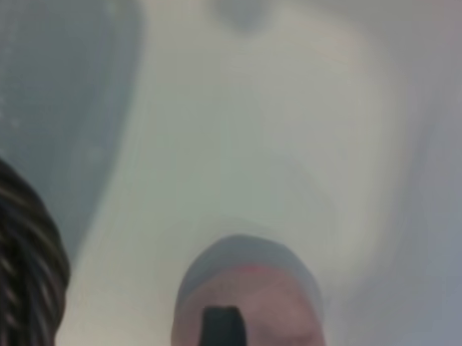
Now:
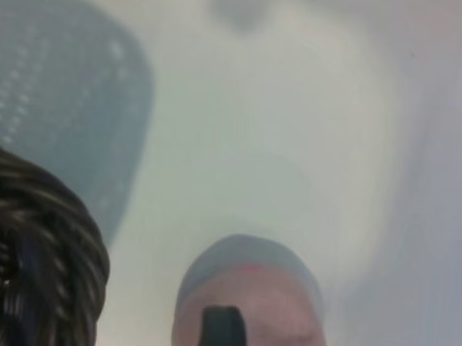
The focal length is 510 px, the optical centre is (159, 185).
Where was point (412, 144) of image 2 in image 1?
[412, 144]
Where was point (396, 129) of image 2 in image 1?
[396, 129]
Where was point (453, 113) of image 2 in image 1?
[452, 113]
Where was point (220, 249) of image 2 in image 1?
[219, 249]
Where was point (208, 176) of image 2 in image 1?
[207, 176]
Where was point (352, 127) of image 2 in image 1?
[352, 127]
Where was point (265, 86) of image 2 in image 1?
[265, 85]
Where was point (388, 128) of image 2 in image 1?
[388, 128]
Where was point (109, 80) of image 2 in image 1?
[108, 79]
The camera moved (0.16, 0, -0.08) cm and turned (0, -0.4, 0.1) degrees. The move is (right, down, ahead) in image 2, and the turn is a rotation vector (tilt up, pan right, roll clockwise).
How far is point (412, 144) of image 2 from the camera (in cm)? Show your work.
In image 1: (412, 144)
Lens distortion: small
With the camera's turn undone = (412, 144) rotated by (0, 0.4, -0.1) degrees = (416, 143)
Shift in x = 416 - 412 = 4 px, too small to triangulate
Depth: about 23.9 cm
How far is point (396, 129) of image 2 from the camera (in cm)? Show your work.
In image 1: (396, 129)
Lens distortion: small
With the camera's turn undone = (396, 129) rotated by (0, 0.4, -0.1) degrees = (400, 128)
Shift in x = 400 - 396 = 4 px, too small to triangulate
Depth: about 23.9 cm
